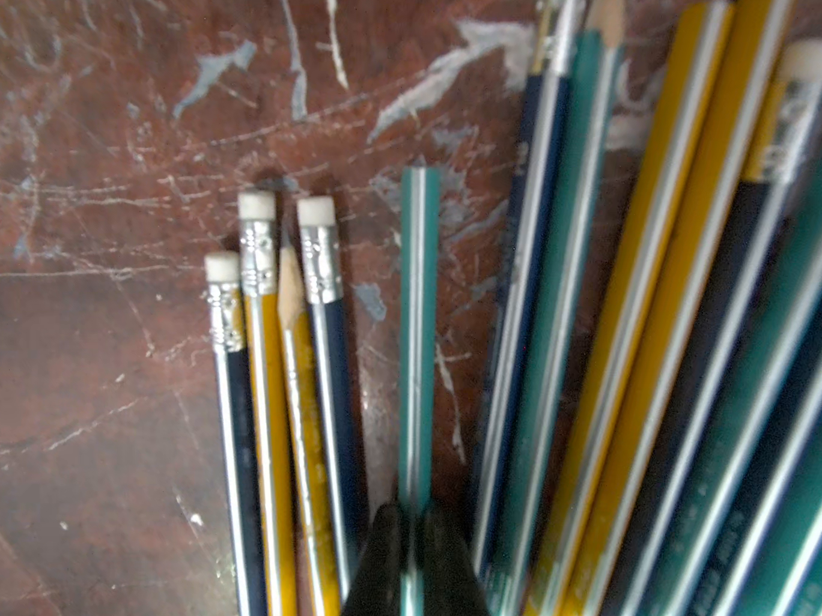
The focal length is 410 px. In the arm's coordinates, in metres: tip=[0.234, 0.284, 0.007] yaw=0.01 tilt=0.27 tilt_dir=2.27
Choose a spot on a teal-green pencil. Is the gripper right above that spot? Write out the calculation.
Teal-green pencil: at (422, 180)
Where the gripper would land: (416, 511)
Error right in the image ≈ 0.001 m
Error up in the image ≈ 0.072 m
Image right, in the arm's axes = (cos(yaw), sin(yaw)) = (cos(0.01), sin(0.01)) = (1.000, 0.010)
Image up, in the arm's axes = (-sin(yaw), cos(yaw)) = (-0.010, 1.000)
Move = error right × image right + error up × image up = 0.001 × (1.000, 0.010) + 0.072 × (-0.010, 1.000) = (0.000, 0.072) m
Goal = tip + move = (0.234, 0.284) + (0.000, 0.072) = (0.234, 0.356) m
Length of the move = √(0.000² + 0.072²) = 0.072 m
Lined up (within 0.02 m)? 0.072 ≥ 0.02, so no
